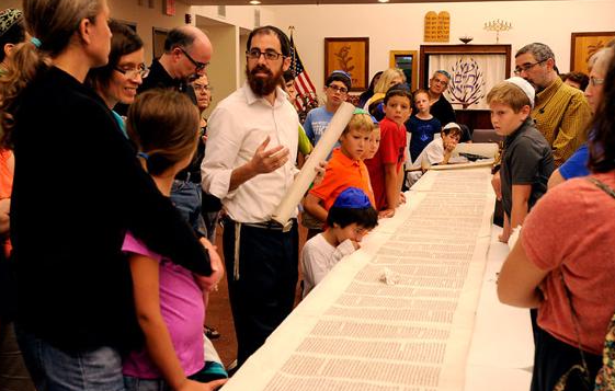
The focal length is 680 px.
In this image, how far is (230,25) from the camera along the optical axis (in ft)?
38.4

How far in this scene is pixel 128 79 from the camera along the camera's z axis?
219cm

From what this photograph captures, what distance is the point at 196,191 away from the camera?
258 cm

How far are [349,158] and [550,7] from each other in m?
10.8

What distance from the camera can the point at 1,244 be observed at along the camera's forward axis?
4.42ft

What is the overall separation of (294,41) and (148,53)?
5.41m

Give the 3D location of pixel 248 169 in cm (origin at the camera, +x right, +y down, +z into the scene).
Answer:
(-20, -9, 227)

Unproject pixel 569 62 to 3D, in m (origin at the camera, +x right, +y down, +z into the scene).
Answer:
(4.90, -2.48, 12.54)

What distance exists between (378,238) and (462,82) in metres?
10.9

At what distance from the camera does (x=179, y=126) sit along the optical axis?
1.50 metres

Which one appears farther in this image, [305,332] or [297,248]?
[297,248]

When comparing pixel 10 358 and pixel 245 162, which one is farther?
pixel 245 162

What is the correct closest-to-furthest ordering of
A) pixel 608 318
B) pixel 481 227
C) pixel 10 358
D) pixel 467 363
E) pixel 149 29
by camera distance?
pixel 608 318 < pixel 467 363 < pixel 10 358 < pixel 481 227 < pixel 149 29

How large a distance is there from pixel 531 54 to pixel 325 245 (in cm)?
173

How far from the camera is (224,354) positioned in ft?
11.2

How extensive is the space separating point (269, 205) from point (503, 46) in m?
11.3

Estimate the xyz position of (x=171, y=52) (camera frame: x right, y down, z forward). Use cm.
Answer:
(-60, -64, 301)

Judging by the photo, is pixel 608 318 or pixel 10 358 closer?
pixel 608 318

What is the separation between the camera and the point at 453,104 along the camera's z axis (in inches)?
512

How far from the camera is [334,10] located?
1347 centimetres

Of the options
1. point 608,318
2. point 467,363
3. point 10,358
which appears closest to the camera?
point 608,318

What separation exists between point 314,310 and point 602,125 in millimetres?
994

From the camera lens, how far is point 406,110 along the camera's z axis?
415 centimetres
